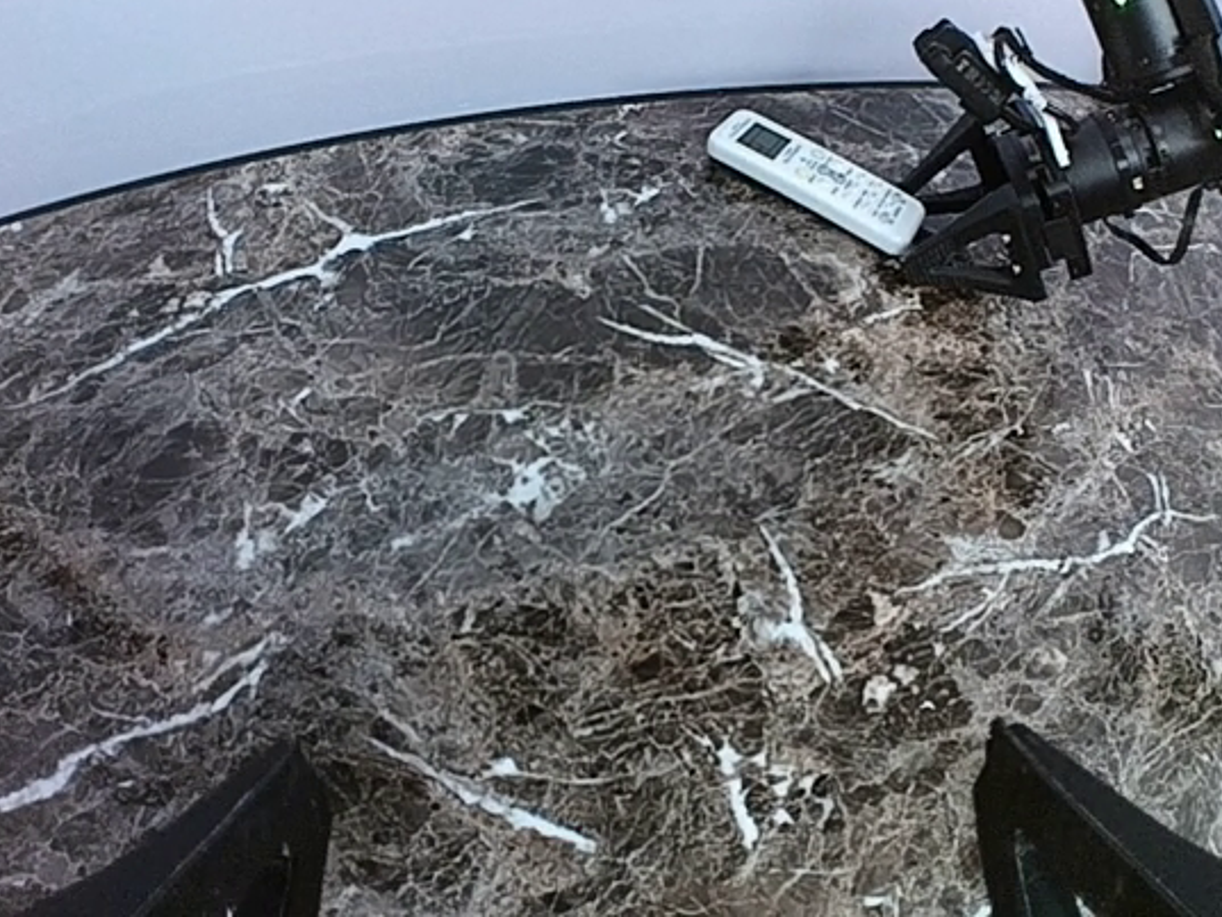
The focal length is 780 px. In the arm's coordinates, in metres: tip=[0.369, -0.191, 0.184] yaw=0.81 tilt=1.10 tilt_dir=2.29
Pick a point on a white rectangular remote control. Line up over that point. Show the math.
White rectangular remote control: at (754, 144)
Spot straight below the gripper: (559, 858)
Error right in the image ≈ 0.092 m
Error up in the image ≈ 0.365 m
Image right, in the arm's axes = (cos(yaw), sin(yaw)) = (cos(0.81), sin(0.81)) = (0.689, 0.724)
Image up, in the arm's axes = (-sin(yaw), cos(yaw)) = (-0.724, 0.689)
Move = error right * image right + error up * image up = 0.092 * (0.689, 0.724) + 0.365 * (-0.724, 0.689) = (-0.201, 0.318) m
New position = tip + move = (0.369, -0.191) + (-0.201, 0.318) = (0.168, 0.127) m
Length of the move = sqrt((-0.201)^2 + 0.318^2) = 0.376 m
Lined up before the move (within 0.02 m)? 0.376 >= 0.02, so no
